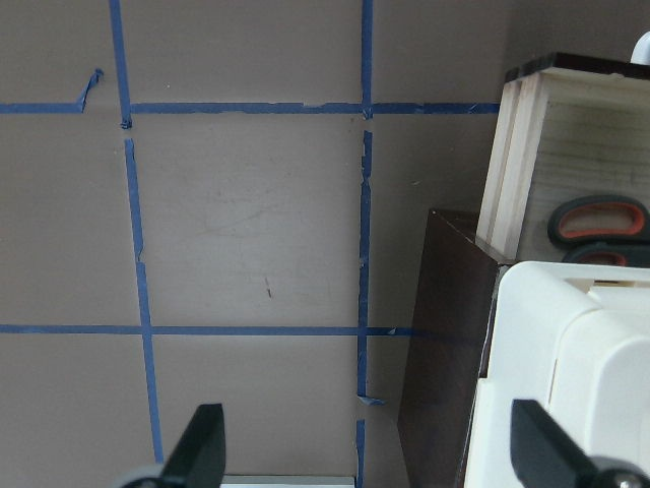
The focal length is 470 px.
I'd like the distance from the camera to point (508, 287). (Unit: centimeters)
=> I'd estimate 27.1 cm.
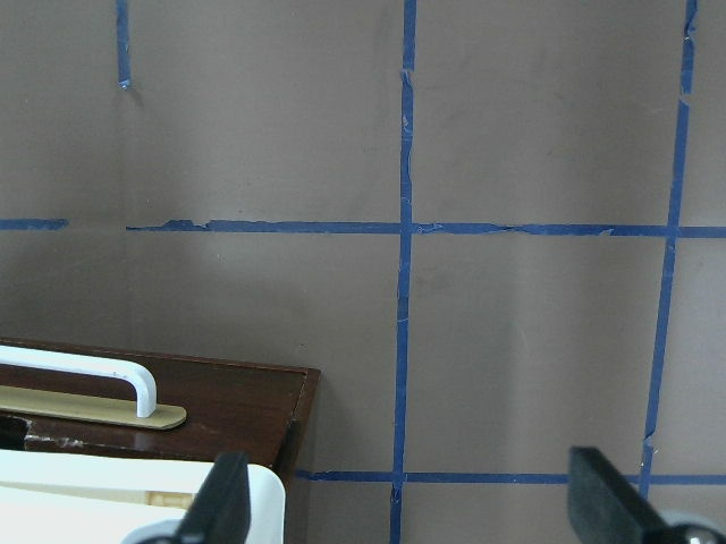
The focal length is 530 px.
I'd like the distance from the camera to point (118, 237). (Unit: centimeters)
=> I'd estimate 46.8 cm.
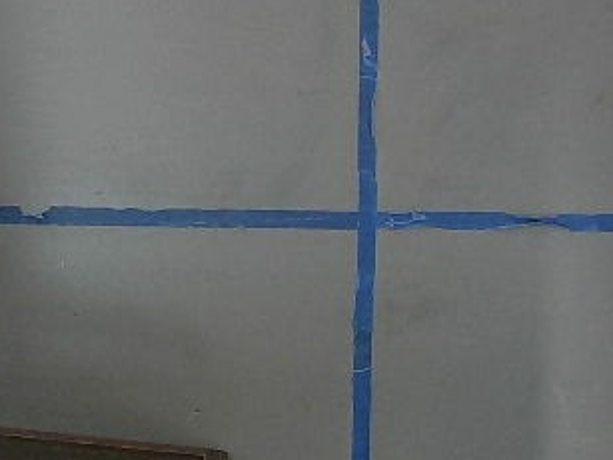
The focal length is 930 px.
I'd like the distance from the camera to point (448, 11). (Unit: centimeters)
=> I'd estimate 49.3 cm.
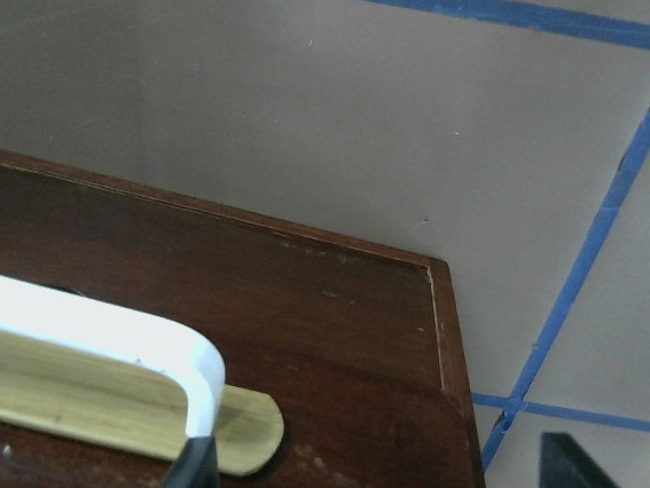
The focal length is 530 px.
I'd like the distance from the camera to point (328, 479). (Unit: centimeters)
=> I'd estimate 16.0 cm.
